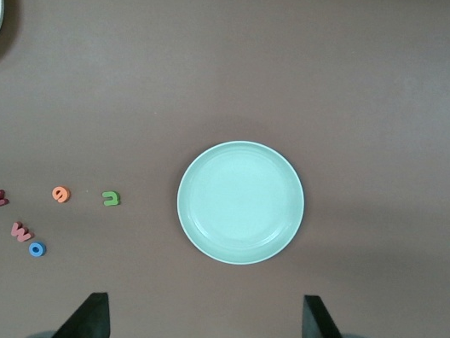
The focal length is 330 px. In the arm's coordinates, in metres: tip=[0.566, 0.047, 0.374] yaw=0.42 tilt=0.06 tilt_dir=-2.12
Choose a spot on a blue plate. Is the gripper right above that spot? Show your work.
Blue plate: pixel (240, 195)
Where the gripper would land: (233, 184)
Offset right in the picture ≈ 0.012 m
Offset up in the picture ≈ -0.018 m
Picture right, in the arm's axes = (cos(yaw), sin(yaw)) = (cos(0.42), sin(0.42)) = (0.913, 0.408)
Picture up, in the arm's axes = (-sin(yaw), cos(yaw)) = (-0.408, 0.913)
Move = offset right × picture right + offset up × picture up = 0.012 × (0.913, 0.408) + (-0.018) × (-0.408, 0.913) = (0.018, -0.012) m
New position = tip + move = (0.566, 0.047) + (0.018, -0.012) = (0.584, 0.035) m
Length of the move = √(0.018² + (-0.012)²) = 0.022 m
Lined up (within 0.02 m)? 0.022 ≥ 0.02, so no
